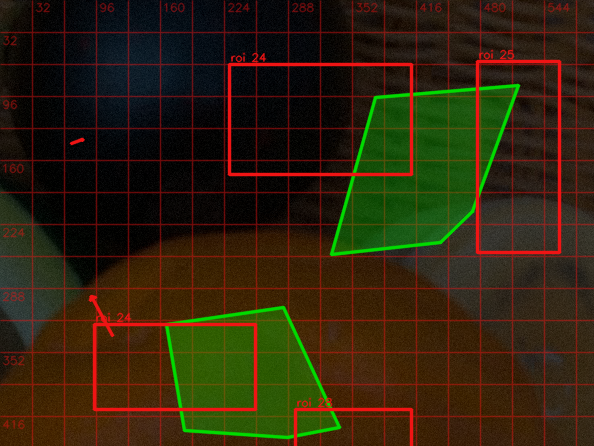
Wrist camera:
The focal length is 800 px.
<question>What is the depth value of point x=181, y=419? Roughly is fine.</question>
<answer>about 3 in</answer>
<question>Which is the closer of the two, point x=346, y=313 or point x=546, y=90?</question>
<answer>point x=346, y=313</answer>
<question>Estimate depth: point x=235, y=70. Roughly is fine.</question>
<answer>about 5 in</answer>
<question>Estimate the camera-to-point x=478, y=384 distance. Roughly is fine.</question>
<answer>about 3 in</answer>
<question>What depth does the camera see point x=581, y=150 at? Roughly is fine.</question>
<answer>about 8 in</answer>
